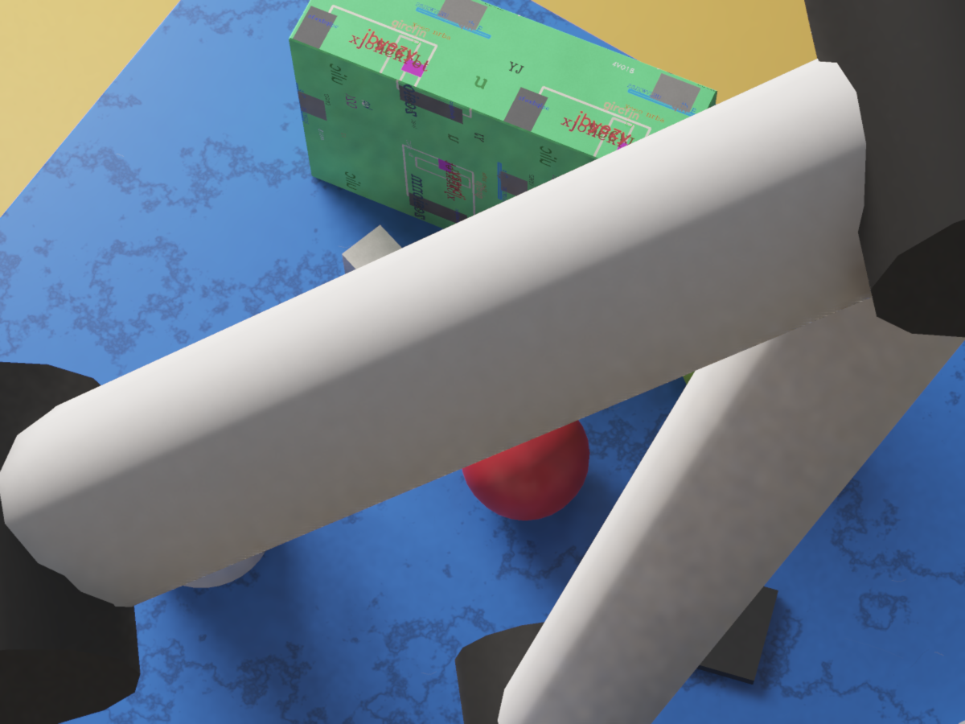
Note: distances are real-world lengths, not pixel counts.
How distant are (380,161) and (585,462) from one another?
20.1 cm

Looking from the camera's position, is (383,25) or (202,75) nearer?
(383,25)

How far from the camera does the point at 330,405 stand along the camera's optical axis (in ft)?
1.986

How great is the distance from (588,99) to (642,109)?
0.089ft

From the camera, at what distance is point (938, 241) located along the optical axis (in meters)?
0.539

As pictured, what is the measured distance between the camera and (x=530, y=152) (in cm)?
121.4

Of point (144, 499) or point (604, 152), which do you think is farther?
point (604, 152)

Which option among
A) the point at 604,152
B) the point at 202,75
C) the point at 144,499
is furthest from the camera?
the point at 202,75

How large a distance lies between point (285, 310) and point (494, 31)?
24.26 inches

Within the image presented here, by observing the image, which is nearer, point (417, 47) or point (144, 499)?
point (144, 499)

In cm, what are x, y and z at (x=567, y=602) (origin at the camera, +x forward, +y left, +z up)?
(89.8, -3.1, -8.9)

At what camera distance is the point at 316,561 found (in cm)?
126.5

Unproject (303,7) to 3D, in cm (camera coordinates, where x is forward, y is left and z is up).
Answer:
(139.9, 10.3, 20.5)

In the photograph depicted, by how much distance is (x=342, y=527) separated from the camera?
1273 mm

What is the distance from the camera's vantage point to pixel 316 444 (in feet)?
1.996

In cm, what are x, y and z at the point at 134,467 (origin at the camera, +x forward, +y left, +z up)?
(62.3, 9.0, -2.7)

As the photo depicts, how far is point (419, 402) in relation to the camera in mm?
599

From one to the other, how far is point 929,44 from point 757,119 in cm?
4.6

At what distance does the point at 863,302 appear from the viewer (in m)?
0.613

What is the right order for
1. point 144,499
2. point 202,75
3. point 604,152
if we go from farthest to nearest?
point 202,75 → point 604,152 → point 144,499

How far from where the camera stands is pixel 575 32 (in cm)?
139.0

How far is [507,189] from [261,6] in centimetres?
22.8

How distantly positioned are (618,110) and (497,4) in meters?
0.223
